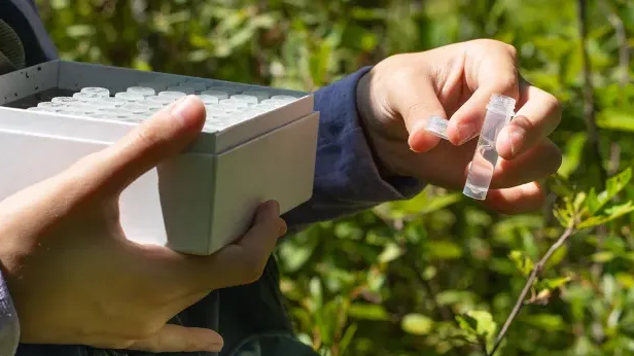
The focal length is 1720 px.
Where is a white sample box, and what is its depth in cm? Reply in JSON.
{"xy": [164, 199], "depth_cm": 69.4}
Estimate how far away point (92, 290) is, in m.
0.70
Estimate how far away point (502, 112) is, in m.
0.77
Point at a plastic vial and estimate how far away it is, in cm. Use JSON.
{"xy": [488, 146], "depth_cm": 76.7}
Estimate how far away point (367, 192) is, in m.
0.91
